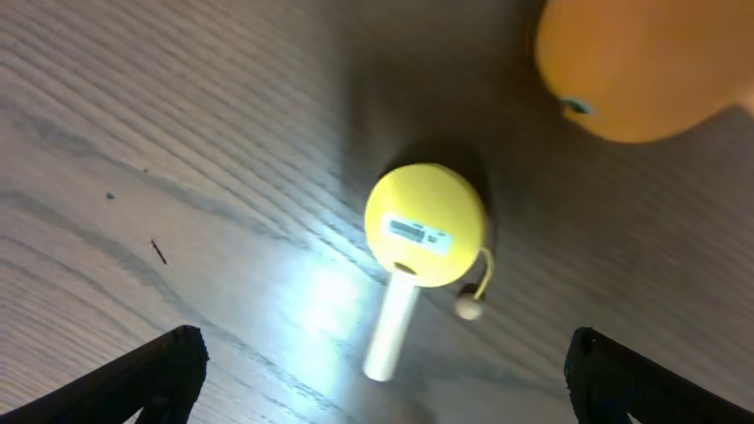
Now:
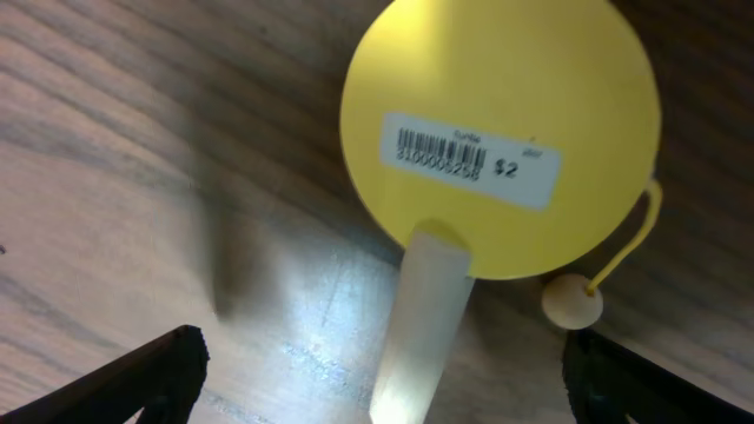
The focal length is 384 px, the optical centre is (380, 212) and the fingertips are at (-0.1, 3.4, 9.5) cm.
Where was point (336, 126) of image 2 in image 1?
[363, 216]
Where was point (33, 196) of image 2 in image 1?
[194, 235]
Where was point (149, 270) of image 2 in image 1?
[247, 279]
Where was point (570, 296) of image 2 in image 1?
[466, 302]
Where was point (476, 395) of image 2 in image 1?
[422, 365]
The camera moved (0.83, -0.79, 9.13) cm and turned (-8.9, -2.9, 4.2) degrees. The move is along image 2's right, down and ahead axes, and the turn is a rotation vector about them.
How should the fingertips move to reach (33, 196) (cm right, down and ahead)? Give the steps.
Match in image 1: (194, 235)
Lens distortion: small
Corrected for the turn = (194, 235) rotated by (8.9, 2.9, -4.2) degrees = (217, 188)
Parallax in x = 217 - 33 = 184 px
Pixels from centre = 217 - 380 = -163 px
Depth = (focal length * move right - pixels from centre * move ahead) / parallax = (384 * 0.83 - (-163) * 9.13) / 184 = (318.72 - (-1488.19)) / 184 = 1806.91 / 184 = 9.8 cm
Right of the camera = (x - centre x) * depth / focal length = (33 - 380) * 9.8 / 384 = -8.9 cm
Down from the camera = (y - centre y) * depth / focal length = (196 - 212) * 9.8 / 384 = -0.4 cm
Offset = (right, down, depth) - fingertips = (-8.9, -0.4, 9.8) - (-0.1, 3.4, 9.5) = (-8.8, -3.8, 0.3) cm
Is that point where the fingertips would close? no
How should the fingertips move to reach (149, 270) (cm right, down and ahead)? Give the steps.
Match in image 1: (247, 279)
Lens distortion: small
Corrected for the turn = (247, 279) rotated by (8.9, 2.9, -4.2) degrees = (273, 227)
Parallax in x = 273 - 149 = 124 px
Pixels from centre = 273 - 380 = -107 px
Depth = (focal length * move right - pixels from centre * move ahead) / parallax = (384 * 0.83 - (-107) * 9.13) / 124 = (318.72 - (-976.91)) / 124 = 1295.63 / 124 = 10.4 cm
Right of the camera = (x - centre x) * depth / focal length = (149 - 380) * 10.4 / 384 = -6.3 cm
Down from the camera = (y - centre y) * depth / focal length = (270 - 212) * 10.4 / 384 = 1.6 cm
Offset = (right, down, depth) - fingertips = (-6.3, 1.6, 10.4) - (-0.1, 3.4, 9.5) = (-6.2, -1.8, 0.9) cm
Is that point where the fingertips would close? no
